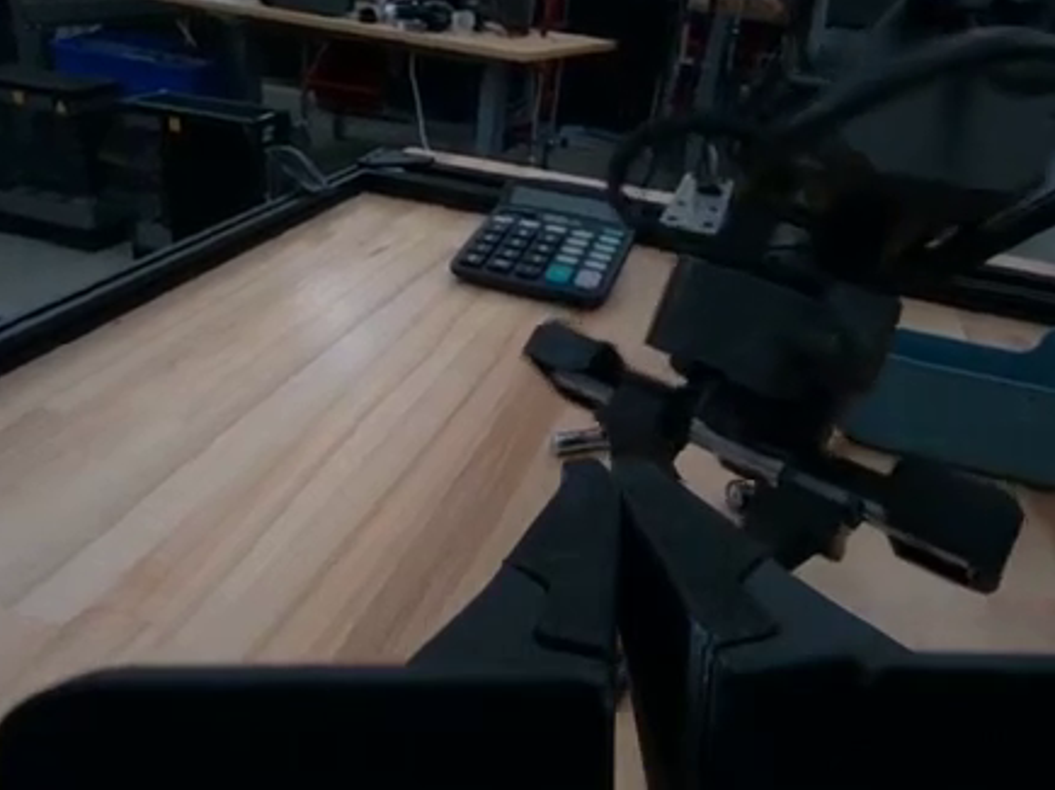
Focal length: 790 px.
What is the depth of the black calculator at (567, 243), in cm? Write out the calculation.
Actual span ≈ 11.6 cm
Edge pixels: (480, 227), (626, 255)
Span in the image = √((626 − 480)² + (255 − 227)²) = 149 px
Depth = focal length × actual span ÷ span in the image = 790 × 11.6 ÷ 149 = 61.5 cm
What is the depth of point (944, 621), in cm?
31.7
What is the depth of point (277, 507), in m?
0.340
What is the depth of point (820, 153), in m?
0.243
